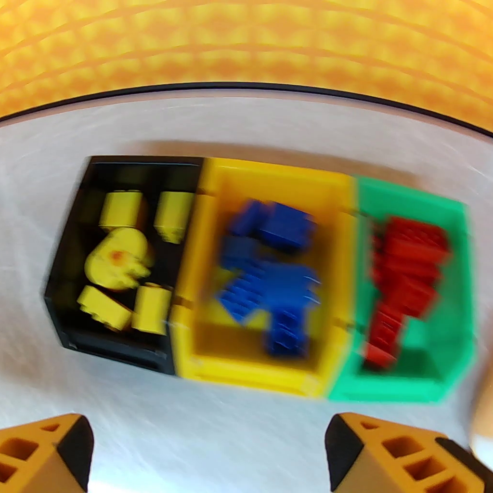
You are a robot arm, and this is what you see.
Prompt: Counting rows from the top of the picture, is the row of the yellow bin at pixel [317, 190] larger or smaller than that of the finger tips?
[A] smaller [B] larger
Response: A

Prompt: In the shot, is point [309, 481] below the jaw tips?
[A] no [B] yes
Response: B

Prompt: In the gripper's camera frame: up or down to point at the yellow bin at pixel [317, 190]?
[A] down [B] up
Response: B

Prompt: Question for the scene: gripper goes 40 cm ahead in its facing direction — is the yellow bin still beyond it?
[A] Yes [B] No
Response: B

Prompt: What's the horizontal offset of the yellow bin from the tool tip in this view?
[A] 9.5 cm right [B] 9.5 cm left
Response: A

